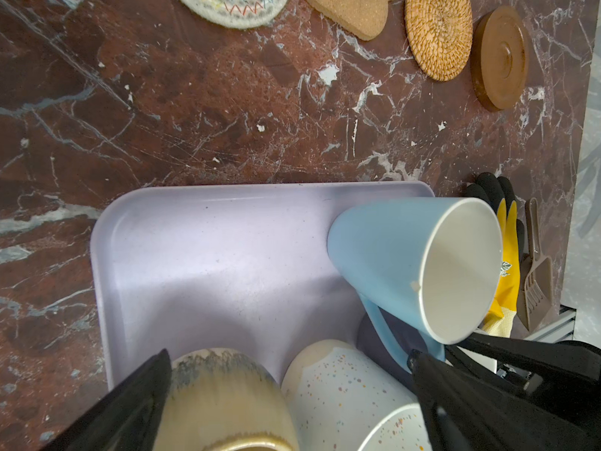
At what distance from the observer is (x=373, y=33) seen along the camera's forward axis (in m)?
0.227

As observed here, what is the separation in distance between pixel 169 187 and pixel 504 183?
39.0 centimetres

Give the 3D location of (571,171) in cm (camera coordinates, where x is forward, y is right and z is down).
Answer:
(48.1, 49.3, -9.2)

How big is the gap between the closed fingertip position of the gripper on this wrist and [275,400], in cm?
6.9

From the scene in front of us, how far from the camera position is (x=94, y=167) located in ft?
0.487

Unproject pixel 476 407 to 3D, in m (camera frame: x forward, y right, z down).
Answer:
(0.069, 0.046, 0.045)

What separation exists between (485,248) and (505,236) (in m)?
0.209

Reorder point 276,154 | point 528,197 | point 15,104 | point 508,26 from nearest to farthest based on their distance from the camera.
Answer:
1. point 15,104
2. point 276,154
3. point 508,26
4. point 528,197

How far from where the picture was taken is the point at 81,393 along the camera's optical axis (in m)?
0.158

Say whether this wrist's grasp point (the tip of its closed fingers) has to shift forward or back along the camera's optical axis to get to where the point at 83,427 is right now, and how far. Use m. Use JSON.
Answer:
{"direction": "back", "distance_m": 0.035}

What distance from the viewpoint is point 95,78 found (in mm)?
144

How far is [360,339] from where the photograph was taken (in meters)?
0.259

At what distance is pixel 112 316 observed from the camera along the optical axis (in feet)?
0.506

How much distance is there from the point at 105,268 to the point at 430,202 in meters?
0.202

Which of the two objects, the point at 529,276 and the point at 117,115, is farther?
the point at 529,276

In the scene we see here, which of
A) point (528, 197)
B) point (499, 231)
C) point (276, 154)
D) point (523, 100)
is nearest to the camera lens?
point (499, 231)

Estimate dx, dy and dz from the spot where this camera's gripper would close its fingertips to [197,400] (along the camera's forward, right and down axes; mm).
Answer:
(30, -47, 30)

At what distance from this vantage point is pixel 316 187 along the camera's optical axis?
21.2 centimetres

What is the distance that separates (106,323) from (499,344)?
0.782 ft

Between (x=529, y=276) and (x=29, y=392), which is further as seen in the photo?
(x=529, y=276)

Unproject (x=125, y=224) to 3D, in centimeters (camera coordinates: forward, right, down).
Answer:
(15.6, -11.1, -0.1)

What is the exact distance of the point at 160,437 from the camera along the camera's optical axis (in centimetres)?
11.2

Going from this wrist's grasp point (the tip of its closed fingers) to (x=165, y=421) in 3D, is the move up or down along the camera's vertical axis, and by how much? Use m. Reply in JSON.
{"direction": "down", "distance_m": 0.035}

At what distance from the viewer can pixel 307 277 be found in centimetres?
22.7

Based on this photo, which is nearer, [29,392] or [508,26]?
[29,392]

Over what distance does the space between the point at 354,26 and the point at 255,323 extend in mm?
249

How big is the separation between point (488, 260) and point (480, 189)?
0.178 m
